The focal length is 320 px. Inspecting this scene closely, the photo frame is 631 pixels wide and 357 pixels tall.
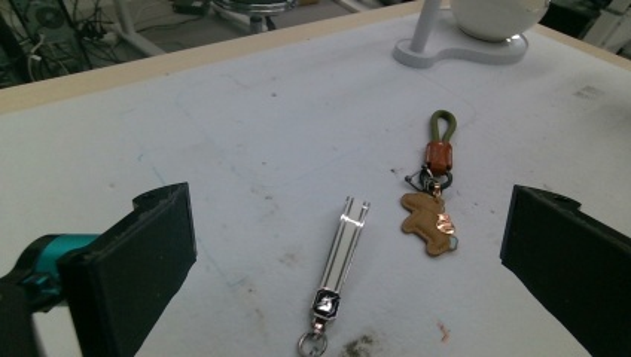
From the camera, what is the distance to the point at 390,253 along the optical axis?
233 mm

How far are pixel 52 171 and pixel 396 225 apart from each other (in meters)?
0.272

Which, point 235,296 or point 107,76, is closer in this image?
point 235,296

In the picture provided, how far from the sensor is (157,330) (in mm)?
182

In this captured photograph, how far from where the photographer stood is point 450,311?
20.8 cm

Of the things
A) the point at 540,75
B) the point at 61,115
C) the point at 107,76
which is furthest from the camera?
the point at 540,75

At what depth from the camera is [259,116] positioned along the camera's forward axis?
32.4 centimetres

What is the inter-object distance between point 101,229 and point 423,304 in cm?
22.2

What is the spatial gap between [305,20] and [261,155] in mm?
2023

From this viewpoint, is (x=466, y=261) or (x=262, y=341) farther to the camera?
(x=466, y=261)

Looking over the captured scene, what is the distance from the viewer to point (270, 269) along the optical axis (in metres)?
0.215

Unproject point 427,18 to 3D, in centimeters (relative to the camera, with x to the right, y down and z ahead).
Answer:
(14.1, -20.1, 40.4)

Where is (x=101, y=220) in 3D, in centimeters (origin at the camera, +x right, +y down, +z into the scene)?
(-15.1, 3.0, 22.6)

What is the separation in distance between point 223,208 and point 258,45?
281 mm

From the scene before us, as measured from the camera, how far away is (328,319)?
19.1cm

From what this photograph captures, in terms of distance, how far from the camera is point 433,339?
0.195 metres

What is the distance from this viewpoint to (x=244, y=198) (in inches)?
9.95

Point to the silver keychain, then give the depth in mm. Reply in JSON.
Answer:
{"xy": [338, 280], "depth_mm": 208}
